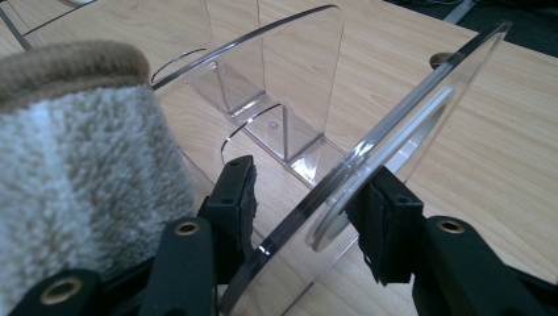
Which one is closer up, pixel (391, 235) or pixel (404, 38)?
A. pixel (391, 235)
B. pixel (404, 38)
A.
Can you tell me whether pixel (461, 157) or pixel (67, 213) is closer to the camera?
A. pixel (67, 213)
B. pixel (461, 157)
A.
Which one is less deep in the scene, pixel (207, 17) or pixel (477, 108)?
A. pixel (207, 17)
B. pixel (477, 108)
B.
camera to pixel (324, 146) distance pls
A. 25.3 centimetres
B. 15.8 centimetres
A.
